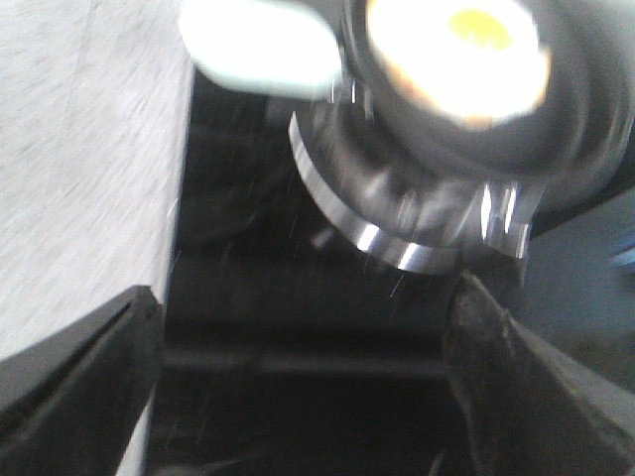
Question: How far from the spot at x=49, y=381 is the spot at x=354, y=332, in centimetres? Reply in plain English.
Answer: A straight line from the spot at x=354, y=332 to the spot at x=49, y=381 would be 22.0 centimeters long.

Question: I need to know if the spot at x=93, y=84 is closer than 20 centimeters to the camera. Return a boolean.
Answer: false

Question: Need to know how much deeper the spot at x=207, y=371 is than the spot at x=24, y=436. Measure in centimetres. Reply in plain English.
Answer: The extra depth of the spot at x=207, y=371 over the spot at x=24, y=436 is 18.0 centimeters.

Question: Distance from camera: which is greater, the spot at x=601, y=88 or the spot at x=49, y=381? Reply in plain English.
Answer: Of the spot at x=601, y=88 and the spot at x=49, y=381, the one farther from the camera is the spot at x=601, y=88.

Question: Work out how far the spot at x=354, y=332 is from the camera's viewpoint. Measure in centimetres. Reply in plain English.
Answer: From the lens, the spot at x=354, y=332 is about 27.6 centimeters away.

